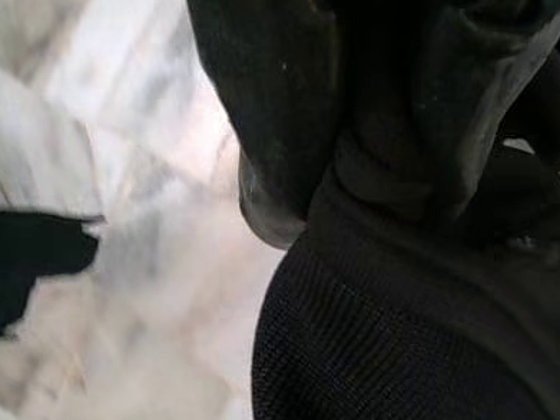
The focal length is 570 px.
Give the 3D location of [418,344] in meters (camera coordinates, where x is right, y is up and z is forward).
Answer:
(0.019, -0.019, 0.076)

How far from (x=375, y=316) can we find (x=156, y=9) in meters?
0.899

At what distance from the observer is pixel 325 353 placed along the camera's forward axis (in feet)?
0.255

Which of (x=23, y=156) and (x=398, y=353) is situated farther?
(x=23, y=156)

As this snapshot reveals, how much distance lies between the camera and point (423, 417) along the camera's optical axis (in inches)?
2.98

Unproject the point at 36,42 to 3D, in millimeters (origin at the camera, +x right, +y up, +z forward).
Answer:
(-406, 278, 999)

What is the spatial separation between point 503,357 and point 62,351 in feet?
3.560

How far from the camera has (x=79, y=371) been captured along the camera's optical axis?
1.029m

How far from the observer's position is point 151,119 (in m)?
0.919

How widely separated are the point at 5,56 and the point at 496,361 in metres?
1.120

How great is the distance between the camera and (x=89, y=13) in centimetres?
94.7

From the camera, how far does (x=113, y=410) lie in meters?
1.001

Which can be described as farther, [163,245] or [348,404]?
[163,245]

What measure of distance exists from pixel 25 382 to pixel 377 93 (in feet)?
3.921

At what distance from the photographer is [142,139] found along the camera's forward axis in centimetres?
92.9

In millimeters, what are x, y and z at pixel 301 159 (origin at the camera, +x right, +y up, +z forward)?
(3, 7, 77)

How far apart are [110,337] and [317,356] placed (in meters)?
0.982

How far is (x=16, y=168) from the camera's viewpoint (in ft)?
3.450

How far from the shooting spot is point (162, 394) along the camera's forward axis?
3.128 feet

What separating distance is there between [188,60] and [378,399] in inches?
33.70
